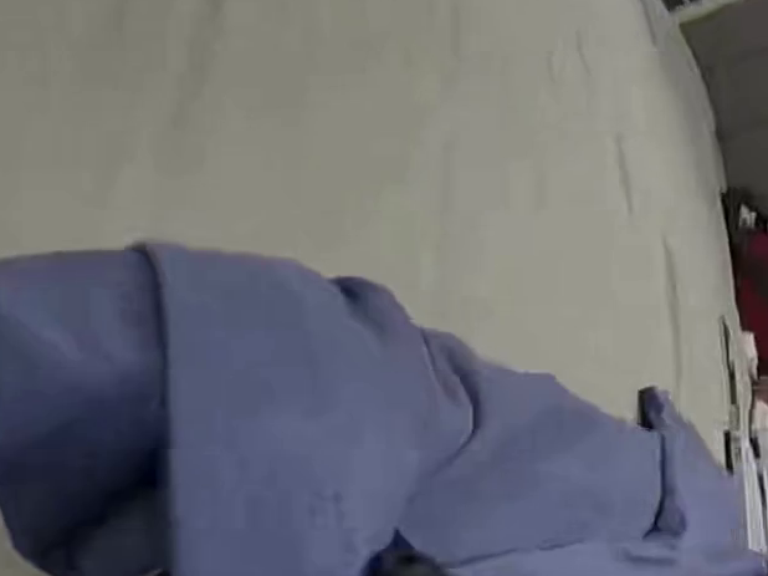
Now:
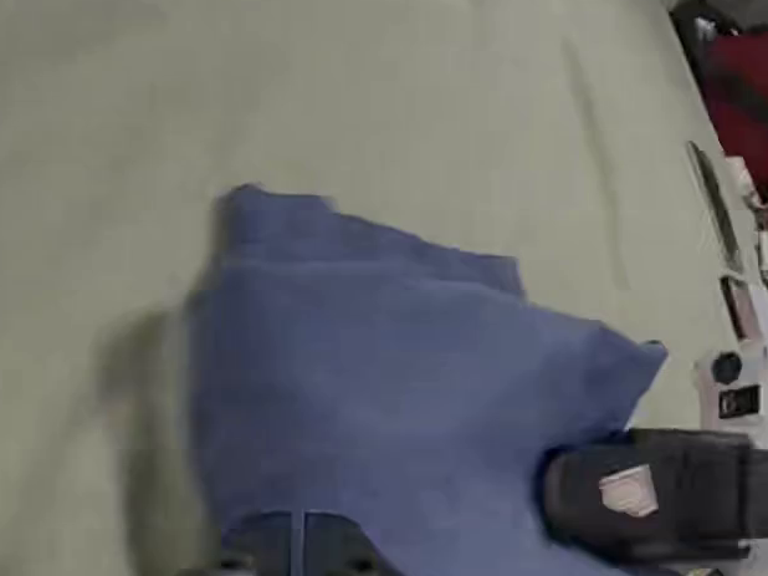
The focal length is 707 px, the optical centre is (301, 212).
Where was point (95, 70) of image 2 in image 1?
[492, 247]
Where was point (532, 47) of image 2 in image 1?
[646, 235]
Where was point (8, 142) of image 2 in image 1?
[469, 291]
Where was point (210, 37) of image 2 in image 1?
[528, 228]
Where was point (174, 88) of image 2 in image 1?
[519, 263]
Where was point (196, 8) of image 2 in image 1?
[522, 205]
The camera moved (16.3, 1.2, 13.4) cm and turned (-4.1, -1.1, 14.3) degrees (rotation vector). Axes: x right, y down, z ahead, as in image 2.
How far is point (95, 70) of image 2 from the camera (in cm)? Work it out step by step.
Match in image 1: (492, 247)
Lens distortion: too large to triangulate
Depth by eye ≈ 20.8 cm
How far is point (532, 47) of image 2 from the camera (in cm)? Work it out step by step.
Match in image 1: (646, 235)
Lens distortion: too large to triangulate
Depth by eye ≈ 47.1 cm
